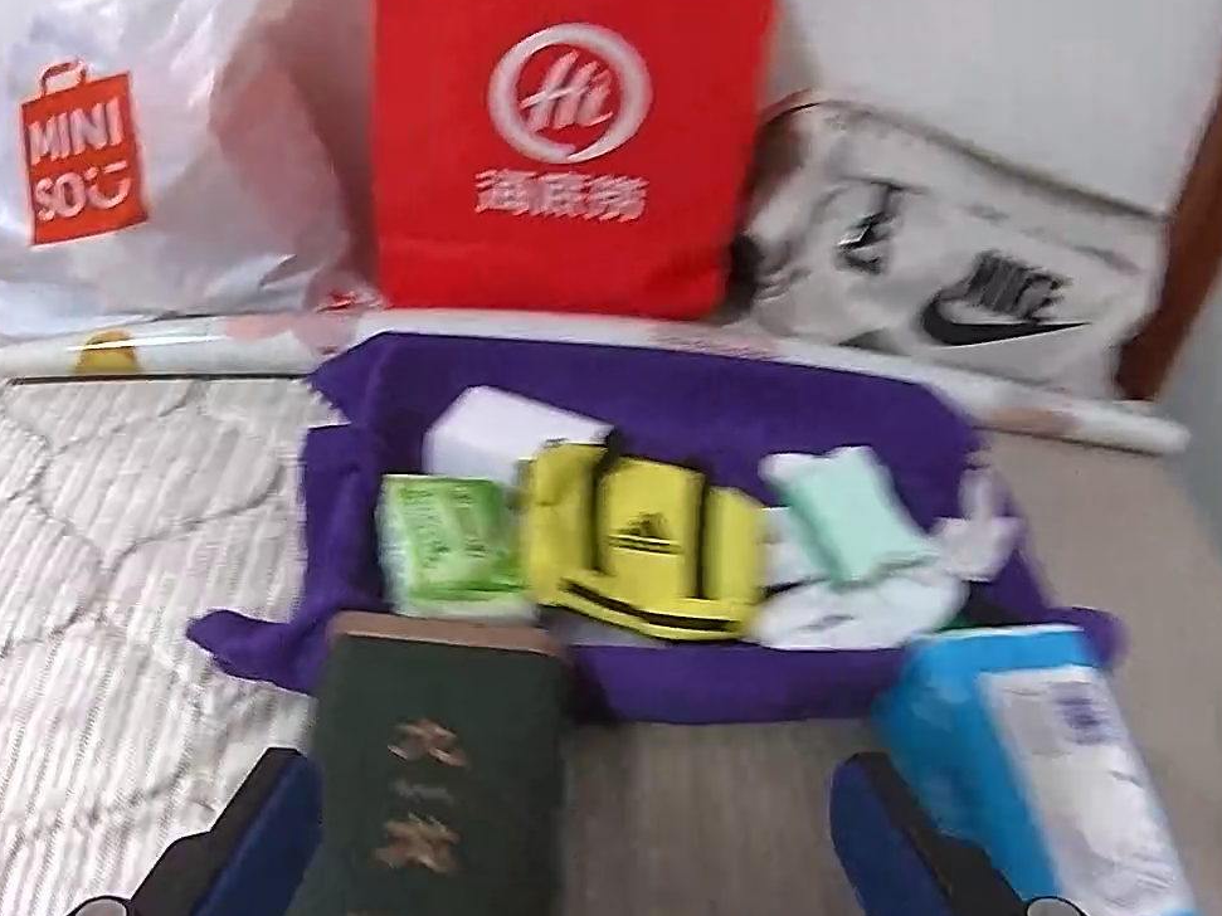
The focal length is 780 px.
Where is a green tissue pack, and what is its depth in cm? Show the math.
Position in the image: (452, 537)
Edges: (379, 544), (518, 550)
Size in the image = sqrt((518 - 379)**2 + (550 - 544)**2) = 139 px
Actual size ~ 5.7 cm
Depth = focal length * actual size / size in the image = 780 * 5.7 / 139 = 32.0 cm
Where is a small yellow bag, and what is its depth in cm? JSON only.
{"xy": [639, 537], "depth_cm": 31.8}
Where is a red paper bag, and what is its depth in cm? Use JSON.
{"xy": [575, 97], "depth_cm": 38.6}
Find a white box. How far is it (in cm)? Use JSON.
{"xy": [490, 434], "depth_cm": 36.0}
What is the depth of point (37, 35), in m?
0.271
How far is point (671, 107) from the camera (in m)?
0.393
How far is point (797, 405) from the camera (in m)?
0.434
